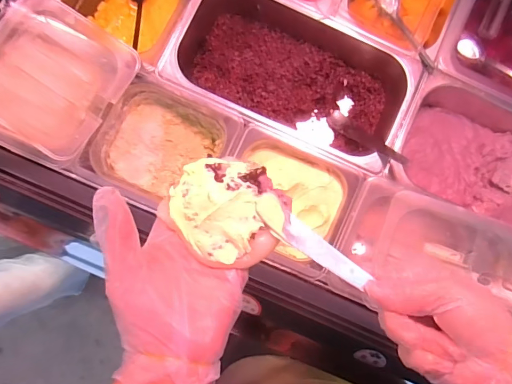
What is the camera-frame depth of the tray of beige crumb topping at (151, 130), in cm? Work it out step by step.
Opposite edges: (124, 91), (232, 154)
Actual span parallel to the image plane ~ 17.2 cm
Apparent span = sqrt((232 - 124)**2 + (154 - 91)**2) = 125 px
Focal length ~ 410 px
Depth = focal length * actual span / apparent span = 410 * 17.2 / 125 = 56.4 cm
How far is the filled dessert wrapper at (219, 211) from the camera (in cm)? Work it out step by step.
Opposite edges: (169, 212), (284, 212)
Actual span parallel to the image plane ~ 9.8 cm
Apparent span = 284 - 169 = 115 px
Depth = focal length * actual span / apparent span = 410 * 9.8 / 115 = 34.9 cm
